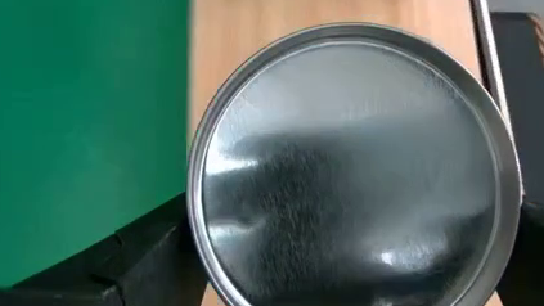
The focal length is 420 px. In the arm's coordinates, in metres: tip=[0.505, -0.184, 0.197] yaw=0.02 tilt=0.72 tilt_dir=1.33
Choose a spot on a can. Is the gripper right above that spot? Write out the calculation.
Can: at (353, 187)
Where the gripper would land: (355, 204)
Offset right in the image ≈ -0.009 m
Offset up in the image ≈ -0.001 m
Image right, in the arm's axes = (cos(yaw), sin(yaw)) = (cos(0.02), sin(0.02)) = (1.000, 0.020)
Image up, in the arm's axes = (-sin(yaw), cos(yaw)) = (-0.020, 1.000)
Move = offset right * image right + offset up * image up = -0.009 * (1.000, 0.020) + (-0.001) * (-0.020, 1.000) = (-0.009, -0.001) m
New position = tip + move = (0.505, -0.184) + (-0.009, -0.001) = (0.496, -0.185) m
Length of the move = sqrt((-0.009)^2 + (-0.001)^2) = 0.009 m
Lined up (within 0.02 m)? 0.009 < 0.02, so yes
